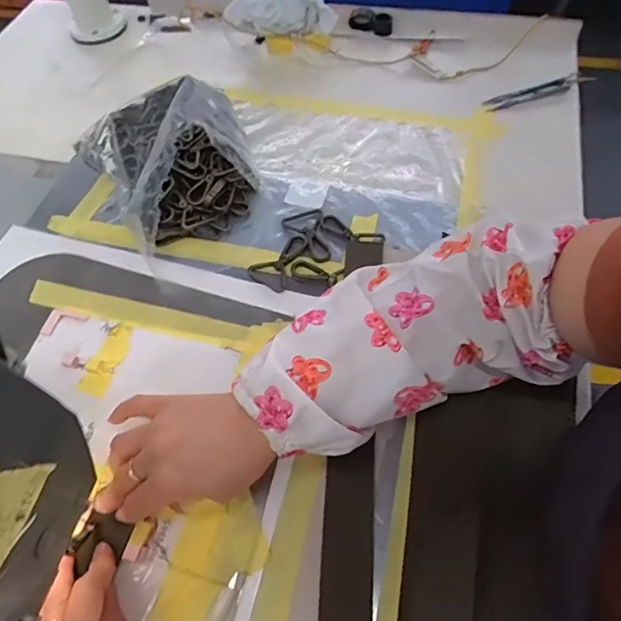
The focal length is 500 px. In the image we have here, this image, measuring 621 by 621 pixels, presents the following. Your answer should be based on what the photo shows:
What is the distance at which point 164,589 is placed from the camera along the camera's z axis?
333 millimetres

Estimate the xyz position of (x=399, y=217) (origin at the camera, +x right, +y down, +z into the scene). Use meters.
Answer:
(0.088, -0.092, 0.489)

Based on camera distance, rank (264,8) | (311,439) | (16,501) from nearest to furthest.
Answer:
(16,501)
(311,439)
(264,8)

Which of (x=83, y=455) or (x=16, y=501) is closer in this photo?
(x=16, y=501)

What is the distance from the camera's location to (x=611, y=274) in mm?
261

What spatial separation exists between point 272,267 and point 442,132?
0.840 ft

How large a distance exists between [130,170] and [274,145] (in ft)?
0.537

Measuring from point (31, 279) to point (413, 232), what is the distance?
365mm

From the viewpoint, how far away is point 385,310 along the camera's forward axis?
0.338 metres

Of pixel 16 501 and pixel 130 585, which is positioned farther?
pixel 130 585

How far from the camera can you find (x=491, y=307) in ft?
1.067

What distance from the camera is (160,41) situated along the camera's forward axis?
2.259 feet

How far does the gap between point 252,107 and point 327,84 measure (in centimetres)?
11.8

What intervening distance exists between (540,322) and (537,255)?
42mm

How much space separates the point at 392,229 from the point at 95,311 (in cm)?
28.8

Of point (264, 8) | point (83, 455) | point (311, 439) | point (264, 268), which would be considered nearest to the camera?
point (83, 455)

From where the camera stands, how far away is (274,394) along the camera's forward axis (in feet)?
1.013

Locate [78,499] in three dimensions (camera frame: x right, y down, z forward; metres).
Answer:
(-0.116, 0.094, 0.248)

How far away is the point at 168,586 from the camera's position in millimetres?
334

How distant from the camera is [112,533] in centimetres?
34.8

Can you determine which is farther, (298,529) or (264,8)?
(264,8)

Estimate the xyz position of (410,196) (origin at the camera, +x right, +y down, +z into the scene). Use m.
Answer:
(0.103, -0.117, 0.510)

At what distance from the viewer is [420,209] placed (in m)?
0.496
